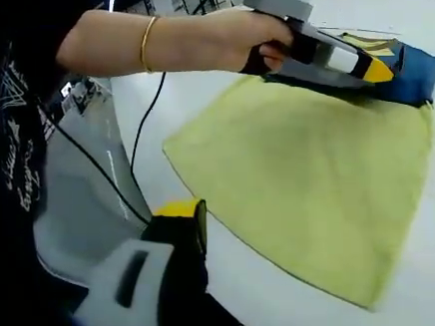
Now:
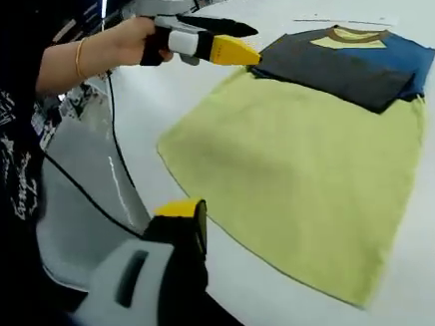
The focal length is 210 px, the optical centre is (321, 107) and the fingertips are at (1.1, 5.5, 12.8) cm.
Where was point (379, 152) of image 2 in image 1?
[389, 155]
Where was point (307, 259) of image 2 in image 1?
[315, 260]
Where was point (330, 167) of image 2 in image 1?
[340, 170]
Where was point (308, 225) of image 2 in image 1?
[317, 226]
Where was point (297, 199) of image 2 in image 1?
[307, 200]
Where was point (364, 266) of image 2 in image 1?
[372, 267]
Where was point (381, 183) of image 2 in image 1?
[391, 186]
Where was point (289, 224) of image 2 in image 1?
[298, 225]
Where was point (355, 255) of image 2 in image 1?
[364, 257]
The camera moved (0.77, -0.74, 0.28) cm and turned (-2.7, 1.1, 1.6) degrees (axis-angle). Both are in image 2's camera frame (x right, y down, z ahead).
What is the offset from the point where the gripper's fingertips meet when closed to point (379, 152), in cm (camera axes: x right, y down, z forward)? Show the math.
Match in image 1: (389, 155)
Lens distortion: small
Corrected for the turn = (389, 155) rotated by (2.7, -1.1, -1.6) degrees = (385, 143)
Disparity in y = 143 - 152 = -9 px, too small to triangulate
Depth ≈ 20.9 cm
Right of the camera ≈ 6.0 cm
Down from the camera ≈ 4.6 cm
From the fingertips = (right, down, depth) - fingertips = (6.0, 4.6, 20.9) - (1.1, 5.5, 12.8) = (4.9, -0.9, 8.1) cm
Between the fingers? no
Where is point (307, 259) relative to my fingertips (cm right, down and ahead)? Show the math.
Match in image 1: (315, 260)
Lens distortion: noticeable, but triangulation still works here
Corrected for the turn = (315, 260) rotated by (2.7, -1.1, -1.6) degrees = (315, 246)
Disparity in y = 246 - 259 = -13 px
Pixels from centre = 246 - 107 = 139 px
Depth = (focal length × move down - pixels from centre × move ahead) / disparity = (210 × (-0.74) - 139 × 0.28) / (-13) = (-155.4 - 38.92) / (-13) = -194.32 / (-13) = 14.9 cm
Right of the camera ≈ -1.2 cm
Down from the camera ≈ 13.4 cm
From the fingertips = (right, down, depth) - fingertips = (-1.2, 13.4, 14.9) - (1.1, 5.5, 12.8) = (-2.3, 7.9, 2.1) cm
Between the fingers? no
